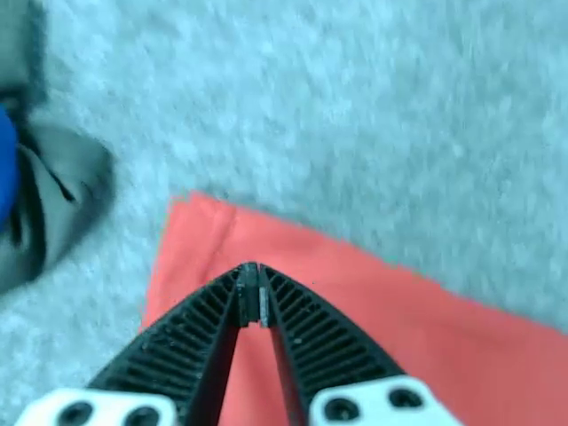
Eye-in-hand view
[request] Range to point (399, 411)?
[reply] 2.9 inches
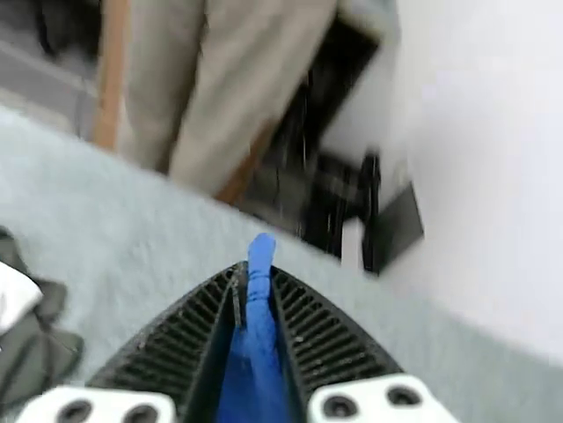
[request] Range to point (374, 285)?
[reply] 23.2 inches
